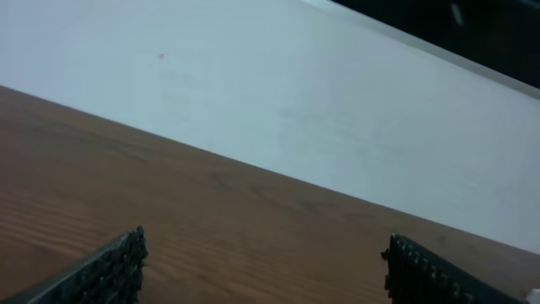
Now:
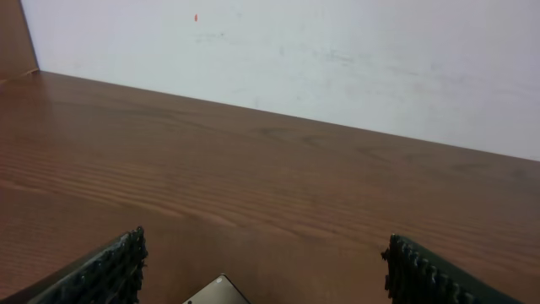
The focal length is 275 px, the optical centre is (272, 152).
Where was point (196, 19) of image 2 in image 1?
[161, 58]
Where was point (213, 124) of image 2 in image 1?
[160, 162]
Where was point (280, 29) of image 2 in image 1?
[242, 81]
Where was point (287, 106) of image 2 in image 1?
[239, 153]
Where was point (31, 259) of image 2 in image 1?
out of view
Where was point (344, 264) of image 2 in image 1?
out of view
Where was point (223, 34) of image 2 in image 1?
[186, 75]
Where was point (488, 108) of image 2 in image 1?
[417, 178]
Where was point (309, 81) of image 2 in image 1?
[263, 132]
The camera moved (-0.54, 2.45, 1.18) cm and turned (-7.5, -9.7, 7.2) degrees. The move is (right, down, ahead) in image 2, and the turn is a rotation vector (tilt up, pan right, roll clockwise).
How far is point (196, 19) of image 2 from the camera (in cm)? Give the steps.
Same point in image 1: (161, 58)
Lens distortion: small
Corrected for the turn = (161, 58) rotated by (7.5, 9.7, -7.2) degrees = (195, 34)
Parallax in y = 34 - 19 = 15 px
Pixels from centre = 34 - 152 = -118 px
Depth = (focal length * move down - pixels from centre * move ahead) / parallax = (275 * 2.45 - (-118) * 1.18) / 15 = (673.75 - (-139.24)) / 15 = 812.99 / 15 = 54.2 cm
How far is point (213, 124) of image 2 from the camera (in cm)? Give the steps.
Same point in image 1: (160, 162)
Lens distortion: small
Corrected for the turn = (160, 162) rotated by (7.5, 9.7, -7.2) degrees = (211, 137)
Parallax in y = 137 - 124 = 13 px
Pixels from centre = 137 - 152 = -15 px
Depth = (focal length * move down - pixels from centre * move ahead) / parallax = (275 * 2.45 - (-15) * 1.18) / 13 = (673.75 - (-17.7)) / 13 = 691.45 / 13 = 53.2 cm
